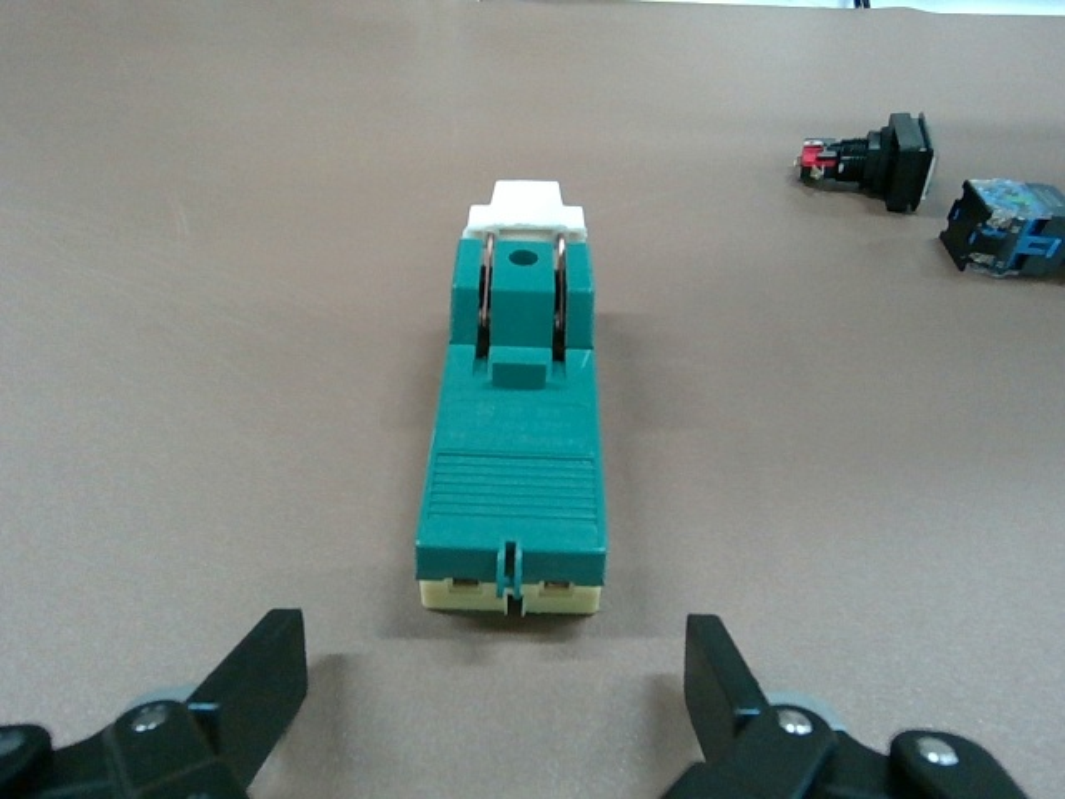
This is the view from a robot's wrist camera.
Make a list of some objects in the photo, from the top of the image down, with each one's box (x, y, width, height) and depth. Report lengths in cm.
1. blue black electrical component: [940, 178, 125, 100]; 27.7 cm
2. teal plastic knife switch: [416, 181, 191, 433]; 14.9 cm

